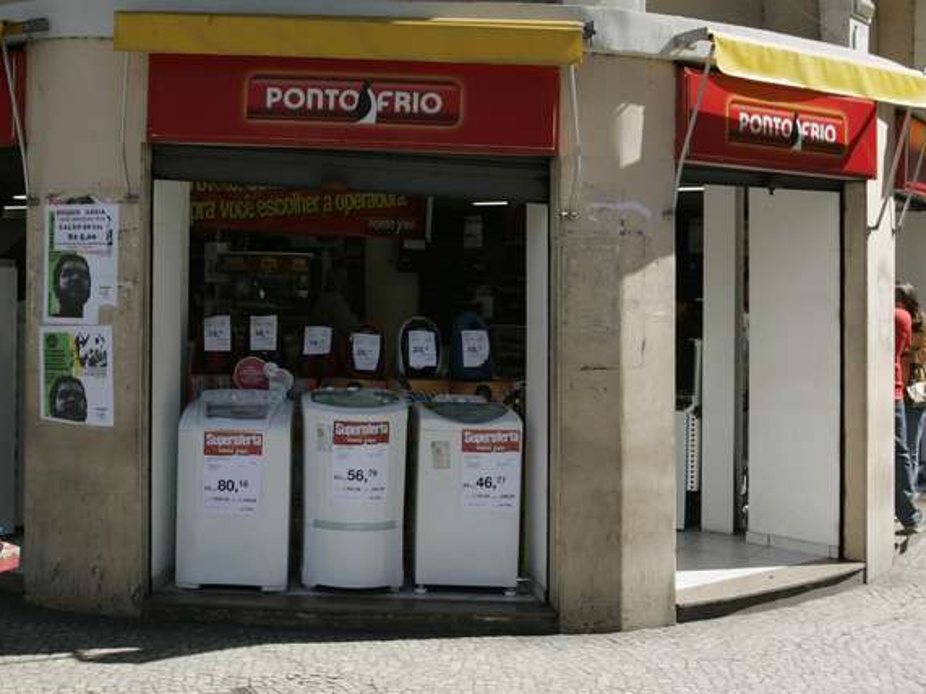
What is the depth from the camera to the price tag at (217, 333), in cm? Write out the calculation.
Edge pixels: (217, 315), (217, 352)
Real size across the view ≈ 26.3 cm
Size in the image = 352 - 315 = 37 px
Focal length ≈ 1300 px
Distance = focal length · real size / size in the image = 1300 · 26.3 / 37 = 924.1 cm
